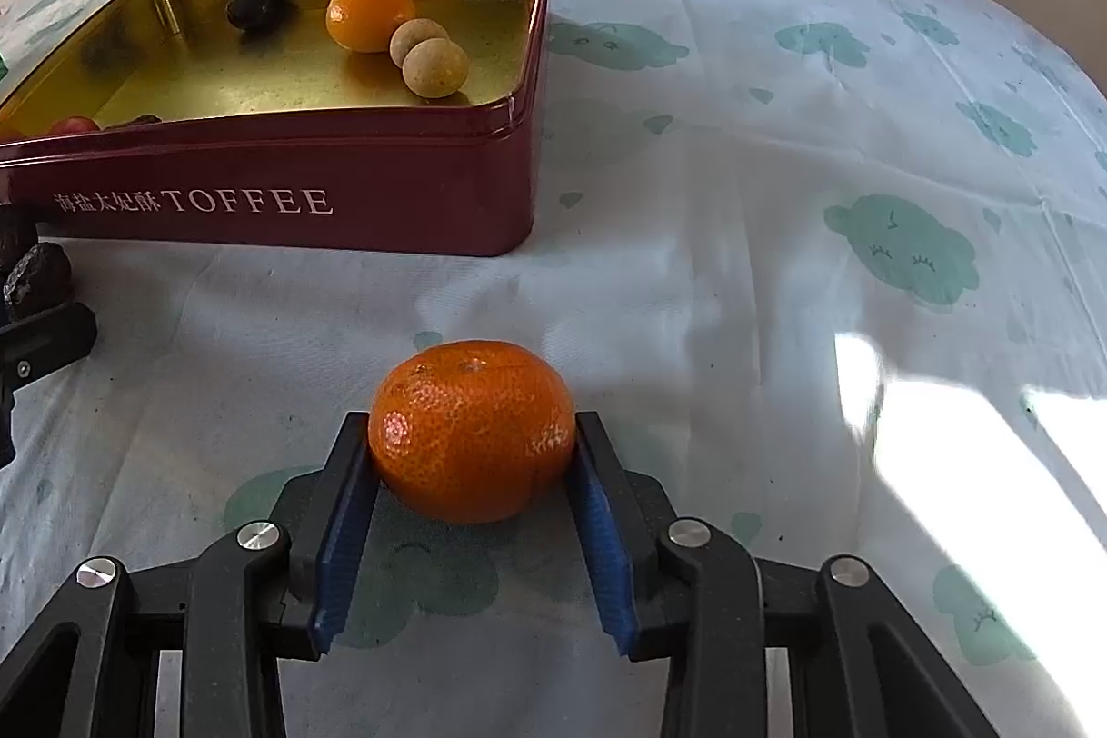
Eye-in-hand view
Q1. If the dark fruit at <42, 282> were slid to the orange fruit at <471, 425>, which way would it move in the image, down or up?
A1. down

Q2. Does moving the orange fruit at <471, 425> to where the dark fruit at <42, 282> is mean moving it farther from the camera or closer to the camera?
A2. farther

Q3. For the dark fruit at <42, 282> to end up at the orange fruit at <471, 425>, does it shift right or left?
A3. right

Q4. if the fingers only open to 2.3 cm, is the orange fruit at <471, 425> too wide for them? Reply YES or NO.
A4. YES

